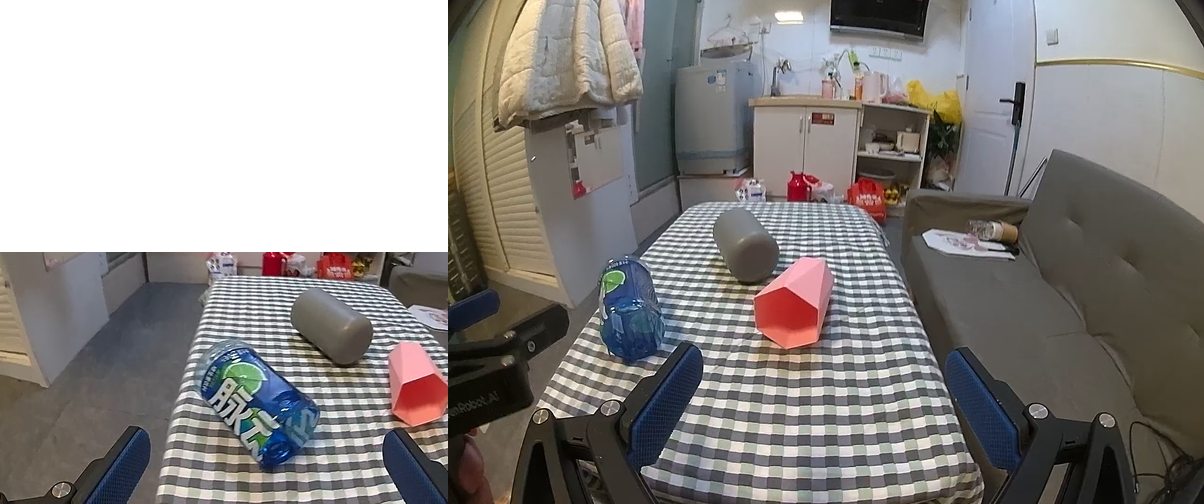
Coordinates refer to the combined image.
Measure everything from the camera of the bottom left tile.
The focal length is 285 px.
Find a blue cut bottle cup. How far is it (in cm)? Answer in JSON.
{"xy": [260, 403], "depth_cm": 21.1}
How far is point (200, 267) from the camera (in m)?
1.911
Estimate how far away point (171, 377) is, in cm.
110.4
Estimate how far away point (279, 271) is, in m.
1.651
